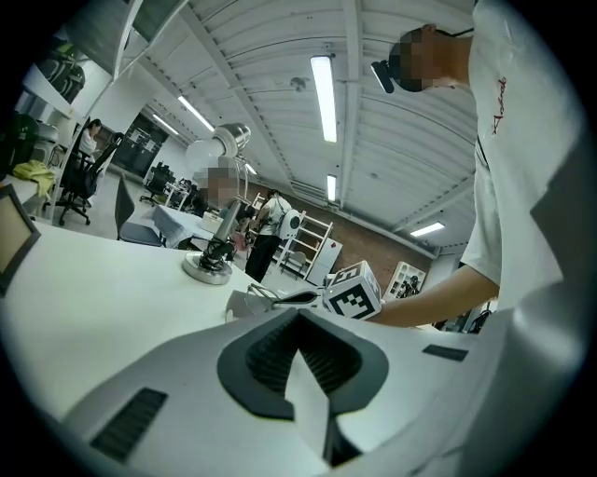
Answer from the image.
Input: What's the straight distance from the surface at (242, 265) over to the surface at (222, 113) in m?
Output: 3.52 m
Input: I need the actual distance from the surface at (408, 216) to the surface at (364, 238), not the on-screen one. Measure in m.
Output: 1.39 m
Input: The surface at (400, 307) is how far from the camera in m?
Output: 0.19 m
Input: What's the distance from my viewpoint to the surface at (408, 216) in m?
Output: 3.12 m
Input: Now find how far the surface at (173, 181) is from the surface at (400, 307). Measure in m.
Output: 5.17 m
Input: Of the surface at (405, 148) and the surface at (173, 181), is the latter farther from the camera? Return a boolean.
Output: True
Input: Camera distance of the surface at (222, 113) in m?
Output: 2.38 m
